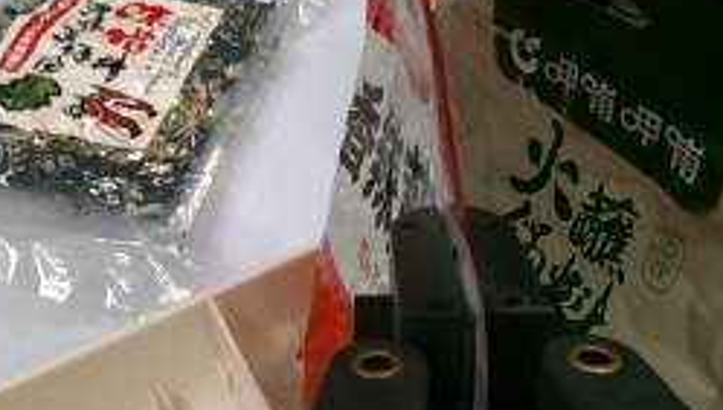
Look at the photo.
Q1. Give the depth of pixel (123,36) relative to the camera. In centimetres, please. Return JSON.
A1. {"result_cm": 34.8}

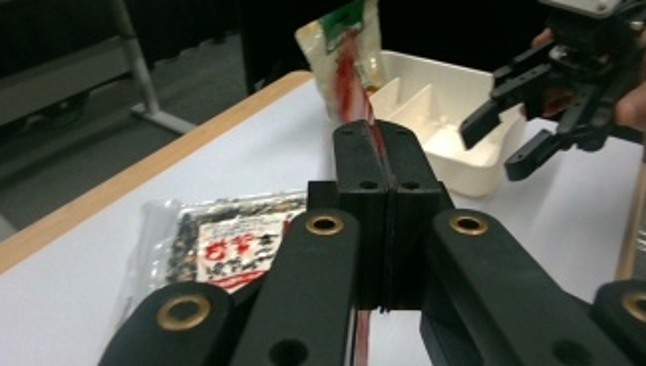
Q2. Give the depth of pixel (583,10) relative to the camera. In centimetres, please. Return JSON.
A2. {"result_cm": 27.5}

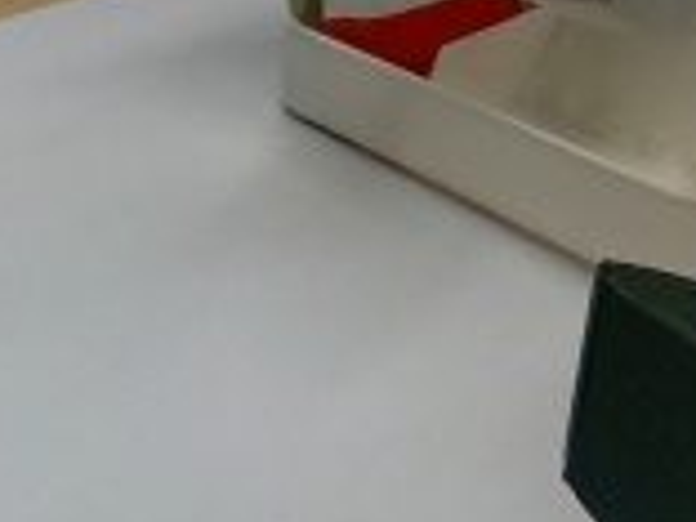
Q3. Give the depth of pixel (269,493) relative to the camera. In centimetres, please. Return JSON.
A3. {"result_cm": 29.9}

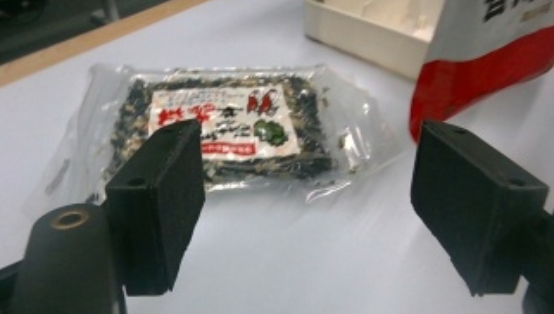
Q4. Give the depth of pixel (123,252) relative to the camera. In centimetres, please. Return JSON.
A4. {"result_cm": 7.7}

